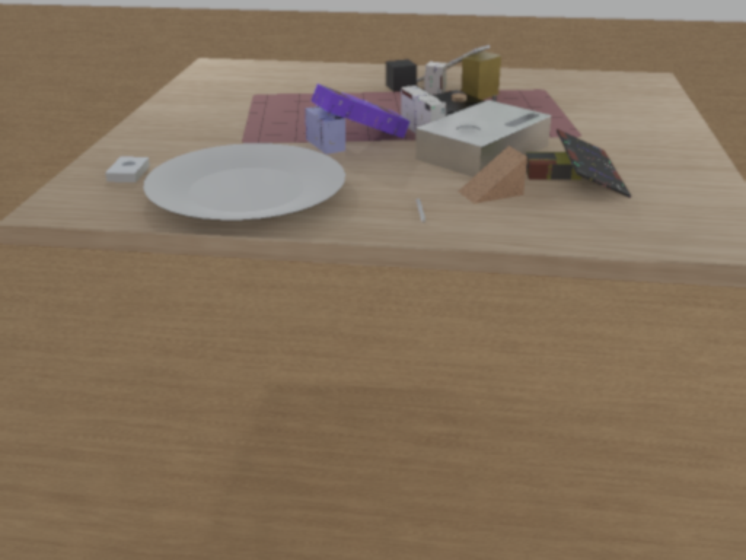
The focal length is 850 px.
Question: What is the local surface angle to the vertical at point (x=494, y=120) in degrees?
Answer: 90 deg

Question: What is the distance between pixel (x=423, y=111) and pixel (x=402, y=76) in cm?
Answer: 25.8 centimetres

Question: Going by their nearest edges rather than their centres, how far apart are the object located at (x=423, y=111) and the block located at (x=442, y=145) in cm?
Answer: 1.7 centimetres

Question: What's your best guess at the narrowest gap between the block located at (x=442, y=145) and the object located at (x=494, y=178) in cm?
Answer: 2.7 centimetres

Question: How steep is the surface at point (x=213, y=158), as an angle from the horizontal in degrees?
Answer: 17 deg

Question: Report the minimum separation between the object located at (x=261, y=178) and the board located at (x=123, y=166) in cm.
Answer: 2.9 centimetres

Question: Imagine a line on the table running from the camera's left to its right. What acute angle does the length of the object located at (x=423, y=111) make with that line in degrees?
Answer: 66 deg

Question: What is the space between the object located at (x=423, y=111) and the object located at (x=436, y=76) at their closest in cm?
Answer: 14.5 centimetres

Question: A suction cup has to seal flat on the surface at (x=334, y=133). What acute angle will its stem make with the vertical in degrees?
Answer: 90 deg

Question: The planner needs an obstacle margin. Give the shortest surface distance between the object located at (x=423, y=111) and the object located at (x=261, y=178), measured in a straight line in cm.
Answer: 18.8 centimetres

